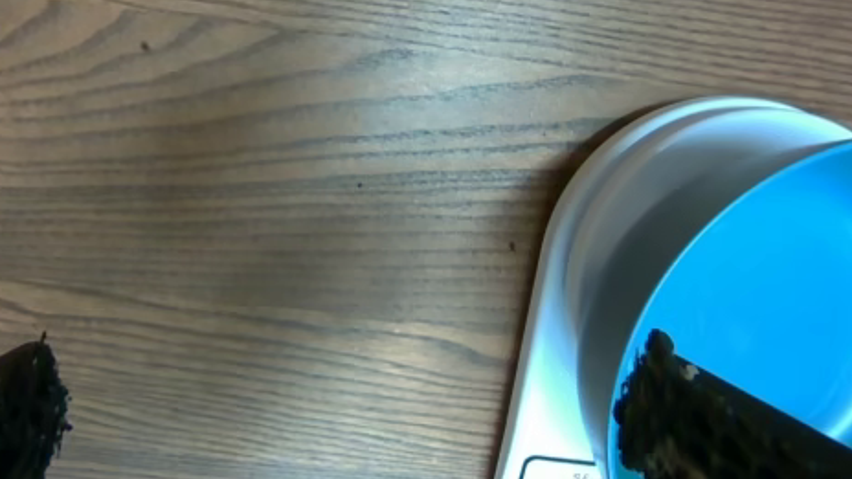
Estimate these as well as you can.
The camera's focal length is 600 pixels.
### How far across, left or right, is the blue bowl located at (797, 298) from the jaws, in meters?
Right: 0.172 m.

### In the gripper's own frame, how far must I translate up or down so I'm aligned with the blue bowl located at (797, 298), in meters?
Down: 0.074 m.

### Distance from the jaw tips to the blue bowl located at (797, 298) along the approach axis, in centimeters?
11.4 cm.

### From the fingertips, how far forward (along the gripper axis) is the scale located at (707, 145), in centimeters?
12.2 cm.

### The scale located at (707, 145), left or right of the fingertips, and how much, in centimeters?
Right: 12.5 cm.

